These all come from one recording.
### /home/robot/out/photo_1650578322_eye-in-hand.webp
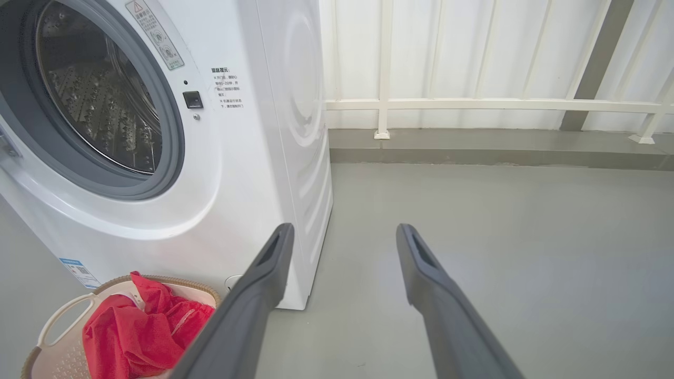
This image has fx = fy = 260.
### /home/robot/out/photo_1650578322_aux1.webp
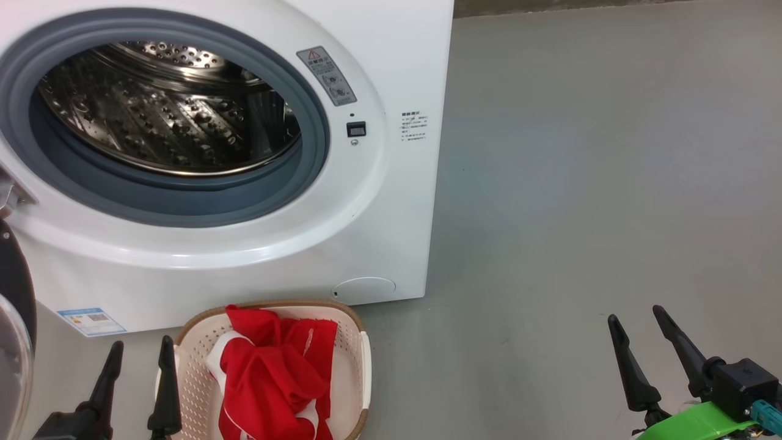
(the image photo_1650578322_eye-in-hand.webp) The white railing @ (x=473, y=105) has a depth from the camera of 99.2cm.
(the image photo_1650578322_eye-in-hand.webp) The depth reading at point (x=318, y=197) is 61.9cm.
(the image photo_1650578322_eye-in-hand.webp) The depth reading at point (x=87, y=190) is 44.2cm.
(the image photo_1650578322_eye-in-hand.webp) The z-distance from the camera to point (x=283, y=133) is 38.0cm.
